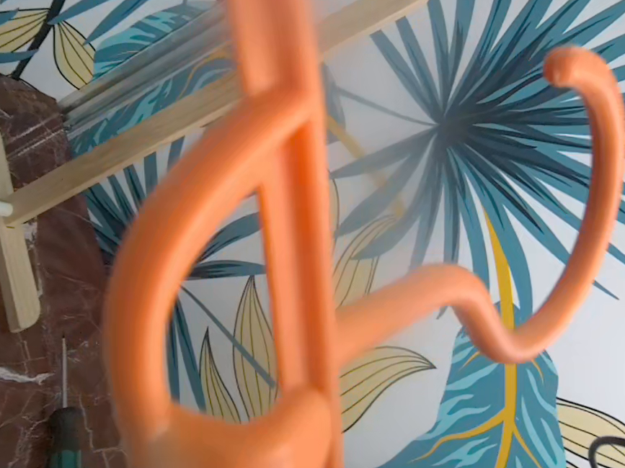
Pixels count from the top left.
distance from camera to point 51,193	477 millimetres
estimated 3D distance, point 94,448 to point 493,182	513 millimetres
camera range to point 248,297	640 millimetres
